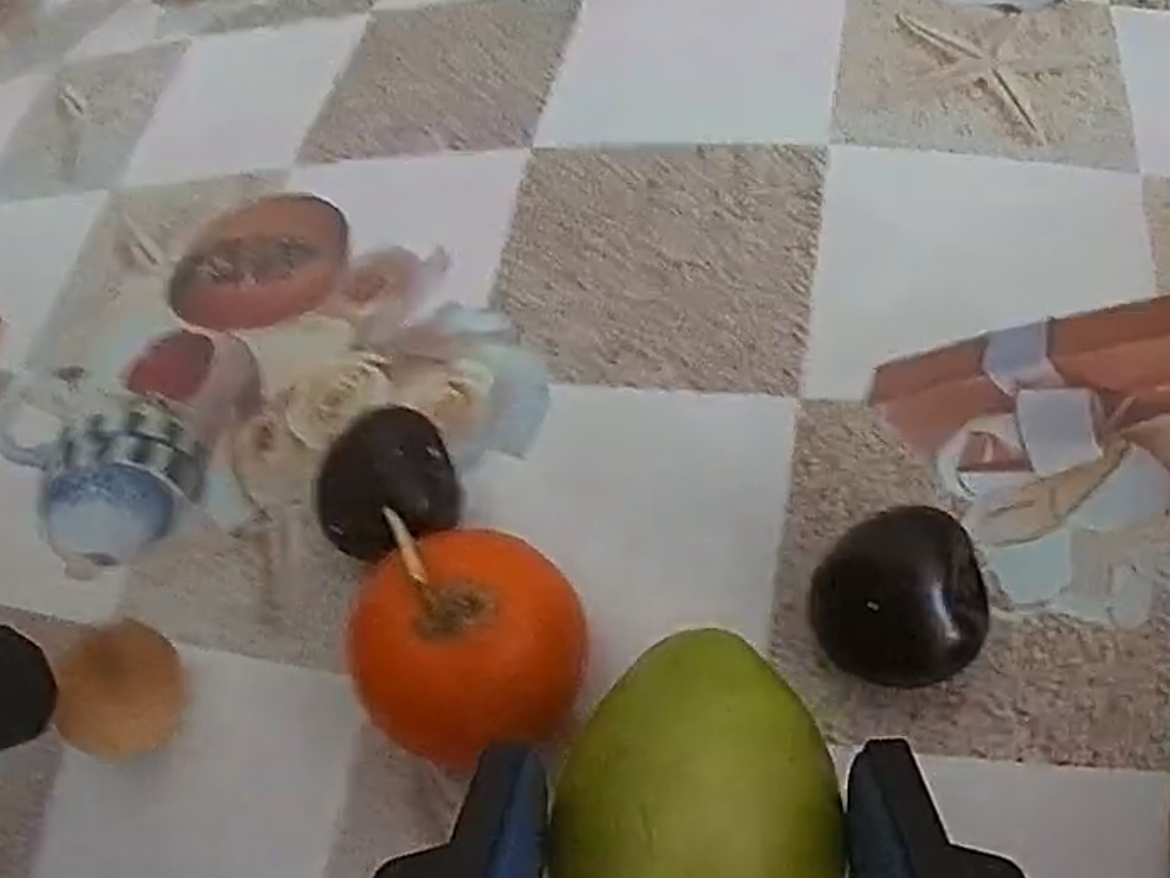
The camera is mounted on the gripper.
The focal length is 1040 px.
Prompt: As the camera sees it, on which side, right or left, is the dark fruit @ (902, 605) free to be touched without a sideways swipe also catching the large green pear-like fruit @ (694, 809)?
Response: Right.

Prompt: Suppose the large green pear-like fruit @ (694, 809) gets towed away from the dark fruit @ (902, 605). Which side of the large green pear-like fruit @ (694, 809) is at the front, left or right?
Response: Left.

